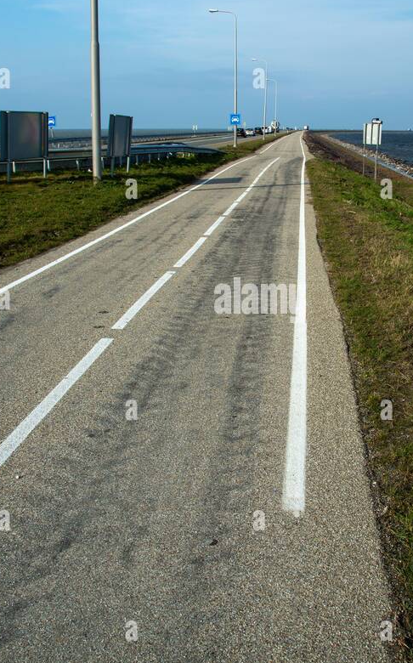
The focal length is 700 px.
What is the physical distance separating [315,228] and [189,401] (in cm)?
1220

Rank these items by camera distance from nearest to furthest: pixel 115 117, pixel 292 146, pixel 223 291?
pixel 223 291 < pixel 115 117 < pixel 292 146

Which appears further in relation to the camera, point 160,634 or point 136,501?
point 136,501

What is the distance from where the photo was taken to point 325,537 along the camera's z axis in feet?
13.9

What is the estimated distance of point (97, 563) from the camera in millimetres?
4024

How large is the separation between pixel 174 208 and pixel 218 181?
10.4m

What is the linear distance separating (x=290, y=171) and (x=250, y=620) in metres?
35.5

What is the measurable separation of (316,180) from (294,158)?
756 inches

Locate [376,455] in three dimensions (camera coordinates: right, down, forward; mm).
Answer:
(1306, 950, 5330)

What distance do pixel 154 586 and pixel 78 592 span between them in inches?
15.6

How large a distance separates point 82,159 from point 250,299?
30.5m

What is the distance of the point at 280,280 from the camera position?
38.5ft

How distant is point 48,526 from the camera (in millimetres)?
4425

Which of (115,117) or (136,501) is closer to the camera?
(136,501)

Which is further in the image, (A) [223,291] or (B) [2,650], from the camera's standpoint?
(A) [223,291]

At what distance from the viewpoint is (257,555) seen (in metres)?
4.07

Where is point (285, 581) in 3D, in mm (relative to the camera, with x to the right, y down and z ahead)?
(431, 1366, 3812)

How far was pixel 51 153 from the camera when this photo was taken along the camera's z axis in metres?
44.5

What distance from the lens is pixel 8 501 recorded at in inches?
186

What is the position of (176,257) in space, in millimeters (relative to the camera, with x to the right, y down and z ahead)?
(-567, -1417, 13680)

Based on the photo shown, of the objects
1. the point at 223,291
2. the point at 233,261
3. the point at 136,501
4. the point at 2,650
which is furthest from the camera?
the point at 233,261

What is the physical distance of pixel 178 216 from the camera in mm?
19811

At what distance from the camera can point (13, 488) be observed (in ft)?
16.1
